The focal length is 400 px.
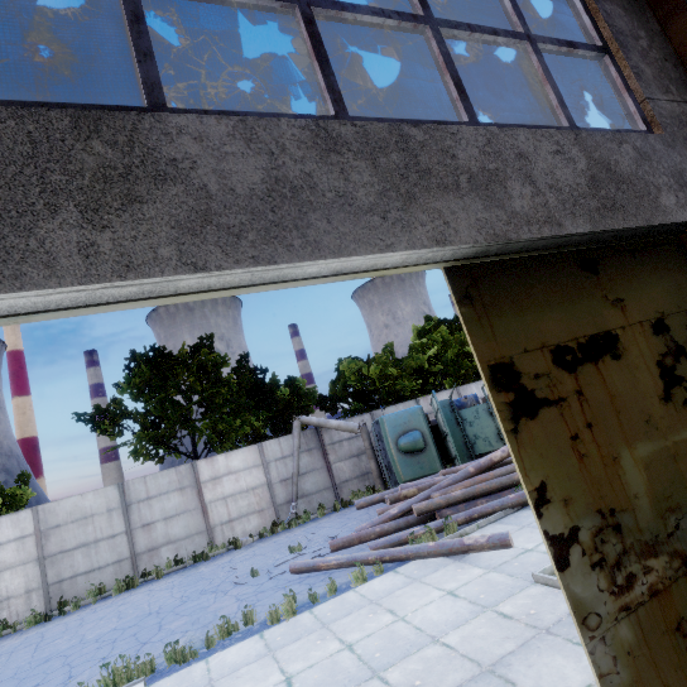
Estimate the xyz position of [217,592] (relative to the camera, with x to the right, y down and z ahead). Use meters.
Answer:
(-3.42, 6.76, 10.53)

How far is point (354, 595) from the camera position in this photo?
26.1 feet

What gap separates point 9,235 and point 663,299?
14.7 feet

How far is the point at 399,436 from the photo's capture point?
1630 centimetres

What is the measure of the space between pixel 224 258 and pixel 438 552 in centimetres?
871

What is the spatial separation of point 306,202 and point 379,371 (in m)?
21.5

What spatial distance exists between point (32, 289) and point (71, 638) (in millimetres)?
13196

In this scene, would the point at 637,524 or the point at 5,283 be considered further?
the point at 637,524

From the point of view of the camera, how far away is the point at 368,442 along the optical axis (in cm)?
1843

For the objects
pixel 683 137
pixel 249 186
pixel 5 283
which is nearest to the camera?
pixel 5 283

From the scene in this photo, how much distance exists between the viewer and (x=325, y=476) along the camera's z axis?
61.5ft

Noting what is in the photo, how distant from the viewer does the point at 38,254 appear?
5.26 ft

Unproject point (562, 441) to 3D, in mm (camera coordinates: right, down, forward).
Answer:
(1392, 631, 2654)

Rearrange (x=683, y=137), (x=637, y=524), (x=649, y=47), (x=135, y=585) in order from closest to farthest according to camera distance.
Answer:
(x=637, y=524), (x=683, y=137), (x=649, y=47), (x=135, y=585)

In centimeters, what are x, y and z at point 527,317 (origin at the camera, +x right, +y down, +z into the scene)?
(126, -17, 288)

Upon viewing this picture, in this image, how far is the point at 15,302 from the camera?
1590 millimetres

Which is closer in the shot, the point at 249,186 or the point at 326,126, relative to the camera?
the point at 249,186

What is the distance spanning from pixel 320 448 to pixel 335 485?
71.6 inches

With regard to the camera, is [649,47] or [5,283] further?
[649,47]

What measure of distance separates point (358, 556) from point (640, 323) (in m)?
8.28

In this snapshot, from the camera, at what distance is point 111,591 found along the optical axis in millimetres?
13567

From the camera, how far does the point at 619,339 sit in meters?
3.19

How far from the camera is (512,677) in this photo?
4.55 metres
